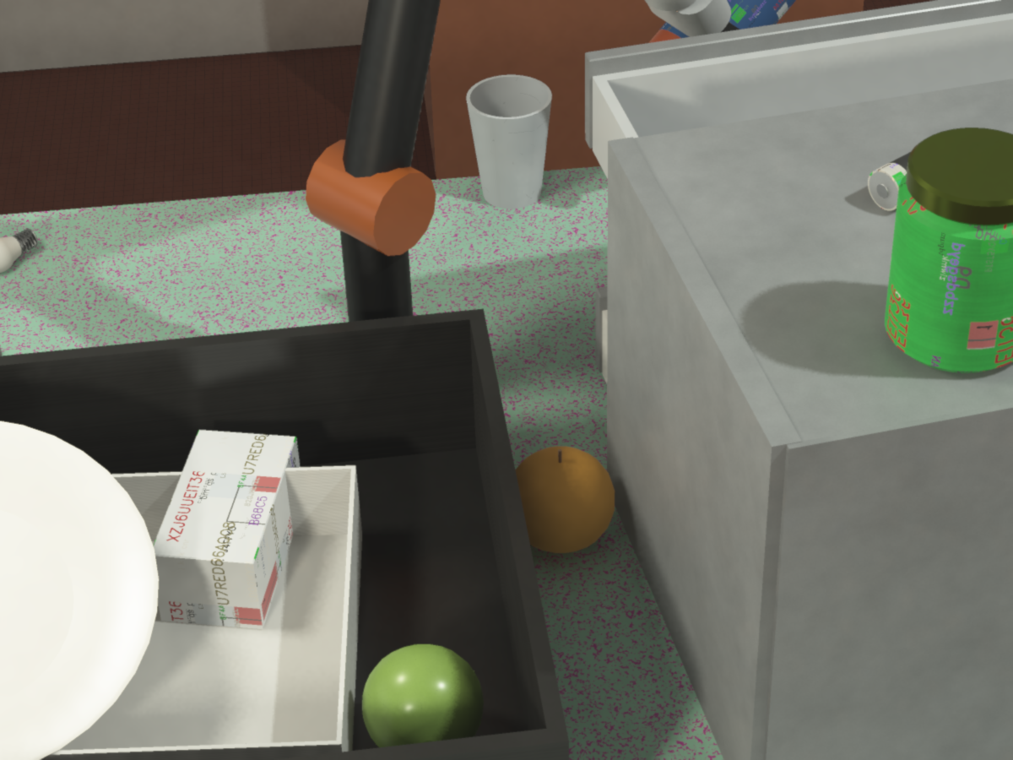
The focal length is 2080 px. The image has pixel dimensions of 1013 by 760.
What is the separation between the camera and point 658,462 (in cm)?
131.3

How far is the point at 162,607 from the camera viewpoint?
1367 mm

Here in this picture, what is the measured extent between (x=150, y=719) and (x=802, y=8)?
1.80 m

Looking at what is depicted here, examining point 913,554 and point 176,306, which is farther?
point 176,306

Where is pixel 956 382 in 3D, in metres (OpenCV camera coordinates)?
(0.239, 0.002, 1.102)

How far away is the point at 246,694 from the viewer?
1323 mm

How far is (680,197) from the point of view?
124.7 cm

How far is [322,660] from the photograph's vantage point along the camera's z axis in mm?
1344

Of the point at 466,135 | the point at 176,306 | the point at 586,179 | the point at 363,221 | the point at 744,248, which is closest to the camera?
the point at 744,248

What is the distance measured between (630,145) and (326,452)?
350 millimetres

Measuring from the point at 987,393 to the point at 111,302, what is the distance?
0.81m

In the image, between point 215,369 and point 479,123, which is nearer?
point 215,369

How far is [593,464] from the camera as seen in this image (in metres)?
1.40

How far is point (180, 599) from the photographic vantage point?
136.0 centimetres

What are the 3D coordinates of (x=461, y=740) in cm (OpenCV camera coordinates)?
(-2.5, 19.7, 113.8)

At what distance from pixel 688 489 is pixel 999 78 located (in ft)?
1.47

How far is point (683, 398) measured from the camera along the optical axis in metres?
1.22
